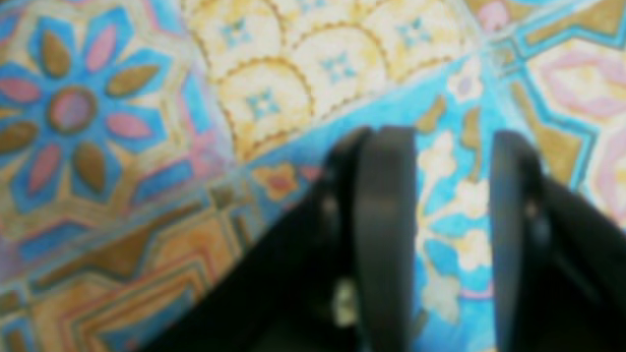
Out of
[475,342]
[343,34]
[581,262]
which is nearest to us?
[581,262]

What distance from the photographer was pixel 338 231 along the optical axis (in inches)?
3.63

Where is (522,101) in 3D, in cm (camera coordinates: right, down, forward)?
(6.9, -2.5, 17.6)

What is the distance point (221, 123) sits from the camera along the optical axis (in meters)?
0.199

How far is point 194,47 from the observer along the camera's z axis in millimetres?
207

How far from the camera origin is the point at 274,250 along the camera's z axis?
86mm

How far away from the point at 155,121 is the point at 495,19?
0.120 meters

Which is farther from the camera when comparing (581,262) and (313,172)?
(313,172)

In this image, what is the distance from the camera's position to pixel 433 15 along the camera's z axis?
190 millimetres

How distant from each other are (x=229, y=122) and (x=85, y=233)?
5.8 cm

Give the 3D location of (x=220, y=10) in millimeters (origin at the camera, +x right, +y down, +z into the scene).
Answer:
(-30, -57, 208)

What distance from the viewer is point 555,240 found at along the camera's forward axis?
0.079 meters

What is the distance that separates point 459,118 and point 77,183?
12.8cm

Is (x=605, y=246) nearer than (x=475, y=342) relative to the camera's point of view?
Yes

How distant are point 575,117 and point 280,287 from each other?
0.133m

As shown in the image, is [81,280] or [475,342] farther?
[81,280]

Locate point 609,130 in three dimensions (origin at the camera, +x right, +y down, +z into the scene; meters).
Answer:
(0.096, -0.015, 0.167)

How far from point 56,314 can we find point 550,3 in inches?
7.53

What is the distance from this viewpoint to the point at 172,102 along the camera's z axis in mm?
205

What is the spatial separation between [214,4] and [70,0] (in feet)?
0.167

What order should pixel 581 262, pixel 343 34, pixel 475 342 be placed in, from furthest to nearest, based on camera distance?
pixel 343 34, pixel 475 342, pixel 581 262

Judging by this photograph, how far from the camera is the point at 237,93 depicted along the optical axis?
0.656 feet

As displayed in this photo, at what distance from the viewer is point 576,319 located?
7.3 centimetres
